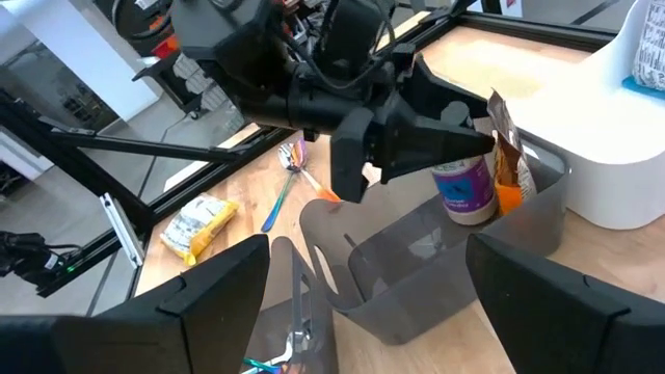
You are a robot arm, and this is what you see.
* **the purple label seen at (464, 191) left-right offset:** 97 mm to the right
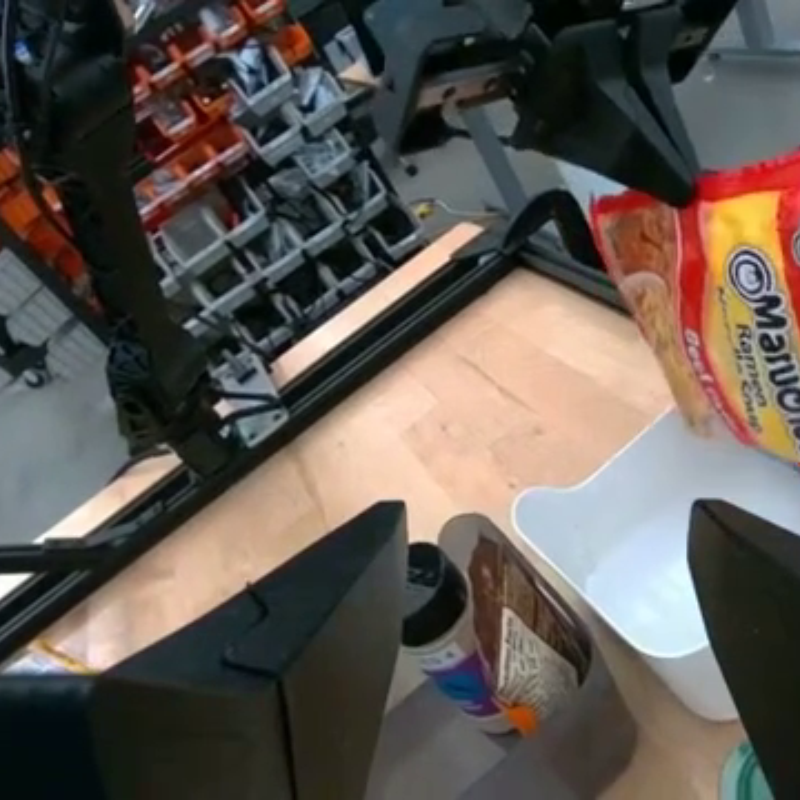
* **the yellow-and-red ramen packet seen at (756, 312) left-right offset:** 99 mm to the right
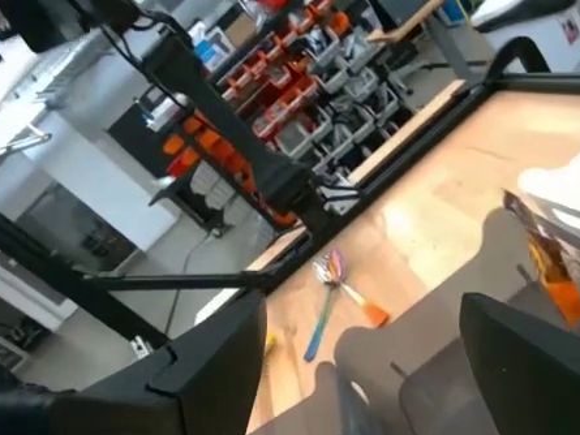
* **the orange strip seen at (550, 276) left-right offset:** 127 mm to the right
